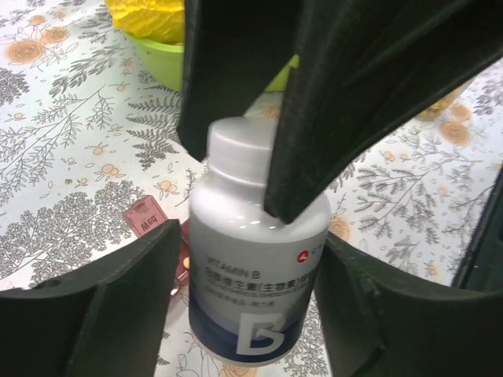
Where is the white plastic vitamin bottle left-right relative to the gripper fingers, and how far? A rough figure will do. Right by 4 mm
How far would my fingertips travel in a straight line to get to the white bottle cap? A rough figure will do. 70 mm
